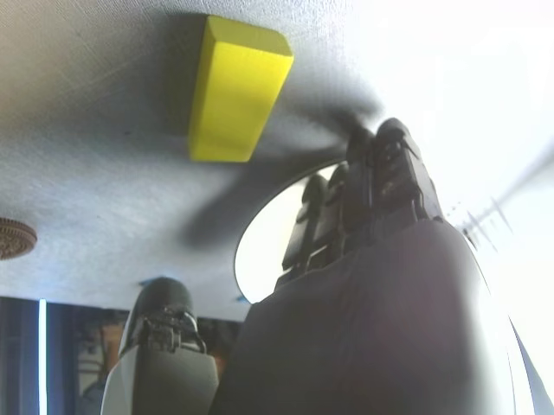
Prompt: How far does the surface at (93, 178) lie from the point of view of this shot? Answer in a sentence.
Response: Relative to the camera, the surface at (93, 178) sits at a depth of 0.144 metres.

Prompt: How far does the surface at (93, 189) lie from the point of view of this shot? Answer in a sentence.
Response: Relative to the camera, the surface at (93, 189) sits at a depth of 0.152 metres.

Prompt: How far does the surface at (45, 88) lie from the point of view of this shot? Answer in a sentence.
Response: Relative to the camera, the surface at (45, 88) sits at a depth of 0.095 metres.

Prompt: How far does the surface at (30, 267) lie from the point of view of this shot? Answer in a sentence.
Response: Relative to the camera, the surface at (30, 267) sits at a depth of 0.206 metres.

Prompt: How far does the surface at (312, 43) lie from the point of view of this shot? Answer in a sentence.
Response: Relative to the camera, the surface at (312, 43) sits at a depth of 0.115 metres.

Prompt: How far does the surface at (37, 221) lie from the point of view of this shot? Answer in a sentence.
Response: Relative to the camera, the surface at (37, 221) sits at a depth of 0.161 metres.

